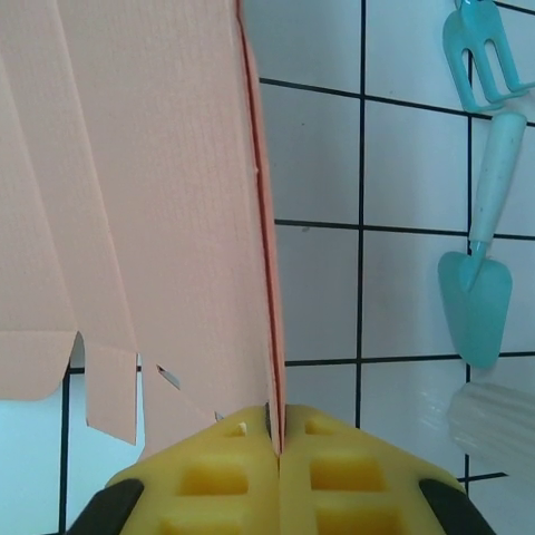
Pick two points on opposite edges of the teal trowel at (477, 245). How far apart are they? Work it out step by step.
True size ≈ 17.3 cm
Edge pixels: (468, 361), (486, 145)
Size in pixels = √((486 - 468)² + (361 - 145)²) = 217 px
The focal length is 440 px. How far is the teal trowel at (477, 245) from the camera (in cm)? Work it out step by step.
Depth = focal length · true size / size in pixels = 440 · 17.3 / 217 = 35.1 cm
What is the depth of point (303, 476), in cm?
6.4
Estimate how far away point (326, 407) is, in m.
0.32
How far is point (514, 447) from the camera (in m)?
0.28
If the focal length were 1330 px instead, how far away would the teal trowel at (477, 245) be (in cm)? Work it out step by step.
Depth = focal length · true size / size in pixels = 1330 · 17.3 / 217 = 106.0 cm
